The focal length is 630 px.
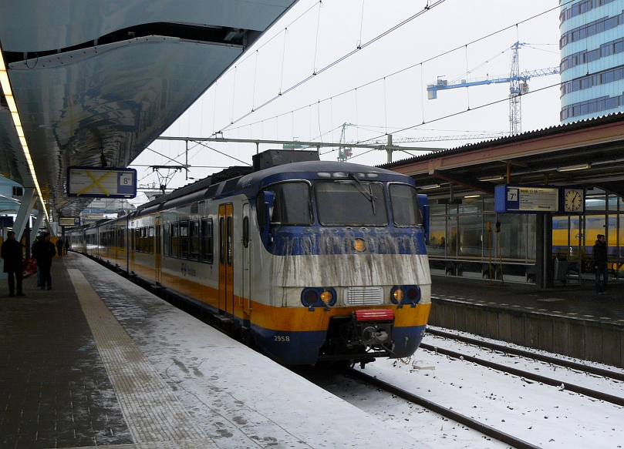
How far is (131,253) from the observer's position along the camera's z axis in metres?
23.2

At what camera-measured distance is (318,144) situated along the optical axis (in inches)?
893

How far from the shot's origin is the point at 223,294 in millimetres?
10523

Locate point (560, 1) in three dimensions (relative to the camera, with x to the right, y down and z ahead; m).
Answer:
(30.17, -27.07, 76.06)

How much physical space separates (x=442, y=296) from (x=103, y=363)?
1099cm

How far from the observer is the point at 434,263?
81.4ft

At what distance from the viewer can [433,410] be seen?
25.5 ft

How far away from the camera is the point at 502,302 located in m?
15.0

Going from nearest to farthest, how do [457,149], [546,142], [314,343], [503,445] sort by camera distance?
[503,445], [314,343], [546,142], [457,149]

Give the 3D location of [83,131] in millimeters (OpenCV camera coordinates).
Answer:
(-5540, -2265, 15195)

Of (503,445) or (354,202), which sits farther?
(354,202)

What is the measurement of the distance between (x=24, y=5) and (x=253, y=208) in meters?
3.74

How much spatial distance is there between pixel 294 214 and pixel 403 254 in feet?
5.25

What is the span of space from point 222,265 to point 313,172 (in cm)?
288

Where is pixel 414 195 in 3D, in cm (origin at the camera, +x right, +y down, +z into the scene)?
(149, -43, 909)

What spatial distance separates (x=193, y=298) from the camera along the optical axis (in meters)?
12.8

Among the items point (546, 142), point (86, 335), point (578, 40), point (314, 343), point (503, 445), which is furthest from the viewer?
point (578, 40)

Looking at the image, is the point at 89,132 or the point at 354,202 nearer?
the point at 354,202

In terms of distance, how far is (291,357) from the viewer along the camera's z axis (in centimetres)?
810

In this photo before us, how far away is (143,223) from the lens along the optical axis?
19.8 meters

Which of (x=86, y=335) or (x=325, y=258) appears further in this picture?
(x=86, y=335)

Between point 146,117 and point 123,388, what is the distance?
30.1ft

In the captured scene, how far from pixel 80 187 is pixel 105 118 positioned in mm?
5473
